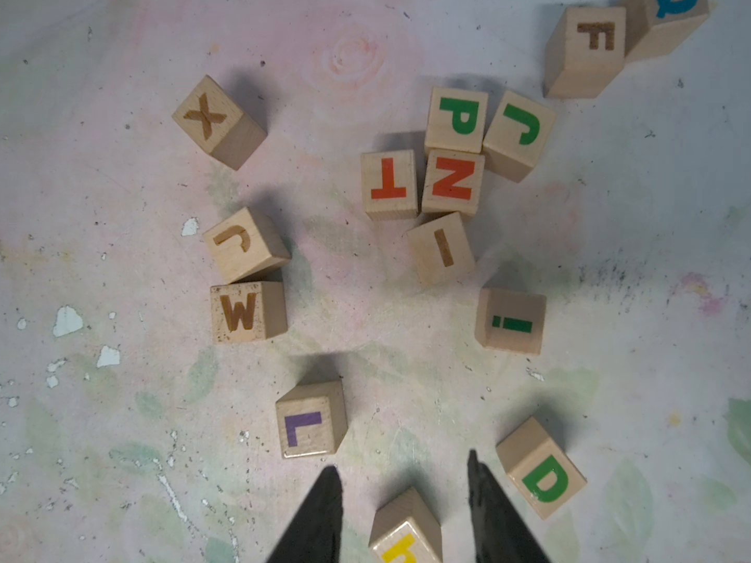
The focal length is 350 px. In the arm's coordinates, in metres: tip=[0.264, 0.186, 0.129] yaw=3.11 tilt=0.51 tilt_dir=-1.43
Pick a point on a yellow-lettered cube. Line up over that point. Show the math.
Yellow-lettered cube: at (405, 536)
Where the gripper would land: (415, 373)
Offset right in the image ~ -0.004 m
Offset up in the image ~ -0.074 m
Image right, in the arm's axes = (cos(yaw), sin(yaw)) = (cos(3.11), sin(3.11)) = (-1.000, 0.032)
Image up, in the arm's axes = (-sin(yaw), cos(yaw)) = (-0.032, -1.000)
Move = offset right * image right + offset up * image up = -0.004 * (-1.000, 0.032) + (-0.074) * (-0.032, -1.000) = (0.006, 0.074) m
Goal = tip + move = (0.264, 0.186) + (0.006, 0.074) = (0.270, 0.260) m
Distance to move = sqrt(0.006**2 + 0.074**2) = 0.074 m
Already lined up (within 0.02 m)? 0.074 >= 0.02, so no
